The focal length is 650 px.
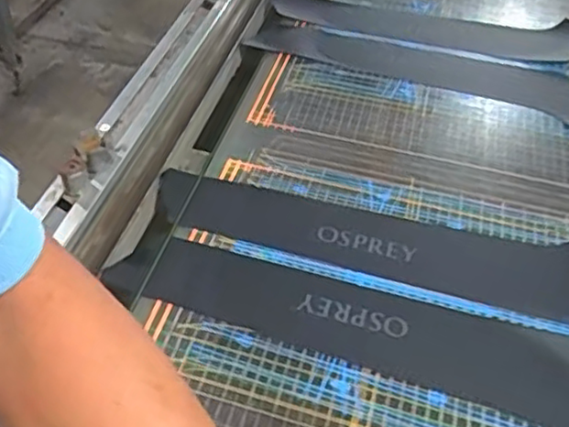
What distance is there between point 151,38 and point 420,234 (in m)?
1.79

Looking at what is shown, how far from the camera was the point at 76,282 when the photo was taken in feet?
1.02

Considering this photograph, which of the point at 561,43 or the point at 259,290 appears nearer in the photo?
the point at 259,290

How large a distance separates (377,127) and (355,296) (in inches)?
9.12

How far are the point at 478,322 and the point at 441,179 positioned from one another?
0.558 ft

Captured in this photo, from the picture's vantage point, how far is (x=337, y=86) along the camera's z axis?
792 millimetres

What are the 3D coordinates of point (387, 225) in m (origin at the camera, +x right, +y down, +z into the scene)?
(0.098, 0.011, 0.641)

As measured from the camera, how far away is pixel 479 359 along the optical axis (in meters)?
0.55

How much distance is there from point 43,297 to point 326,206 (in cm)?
39.0

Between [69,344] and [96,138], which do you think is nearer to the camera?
[69,344]

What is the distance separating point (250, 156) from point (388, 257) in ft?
0.61

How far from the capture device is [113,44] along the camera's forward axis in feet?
7.17

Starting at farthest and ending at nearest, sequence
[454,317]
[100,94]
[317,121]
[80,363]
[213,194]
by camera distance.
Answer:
[100,94], [317,121], [213,194], [454,317], [80,363]

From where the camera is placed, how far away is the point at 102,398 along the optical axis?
29.5 centimetres

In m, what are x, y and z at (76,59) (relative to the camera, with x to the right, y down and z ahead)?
(-0.697, -0.516, 2.117)

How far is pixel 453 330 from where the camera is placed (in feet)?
1.86

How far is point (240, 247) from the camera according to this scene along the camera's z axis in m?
0.61

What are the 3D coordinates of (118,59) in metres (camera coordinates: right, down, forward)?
(-0.558, -0.519, 2.135)

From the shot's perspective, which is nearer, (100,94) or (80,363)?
(80,363)

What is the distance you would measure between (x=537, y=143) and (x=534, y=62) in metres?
0.17

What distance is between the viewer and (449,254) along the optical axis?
0.62m

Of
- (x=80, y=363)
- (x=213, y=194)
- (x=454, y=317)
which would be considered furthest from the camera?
(x=213, y=194)

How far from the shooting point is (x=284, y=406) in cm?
51.4
